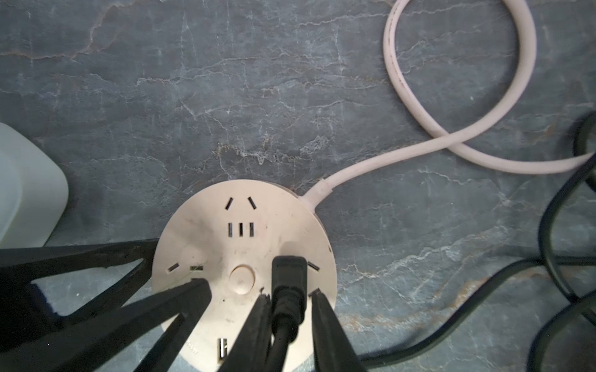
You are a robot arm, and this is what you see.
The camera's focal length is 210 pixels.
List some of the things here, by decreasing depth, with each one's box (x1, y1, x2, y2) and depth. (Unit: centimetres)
- black cable: [359, 257, 596, 369]; 13.7 cm
- round beige power strip: [151, 180, 337, 372]; 12.0 cm
- black cable: [265, 317, 292, 372]; 6.3 cm

